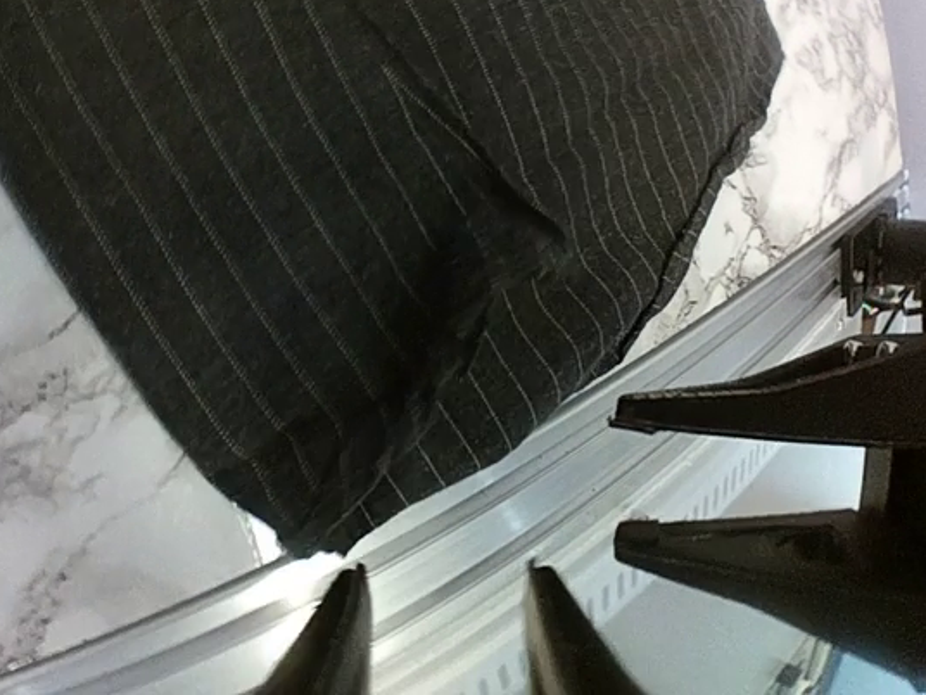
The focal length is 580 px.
sideways move to the fabric at column 368, row 146 = 20 millimetres left.
Image up/down needed from the tool axis for the fabric at column 368, row 146 = Up.
tool tip to the fabric at column 368, row 146 along axis = 83 millimetres.
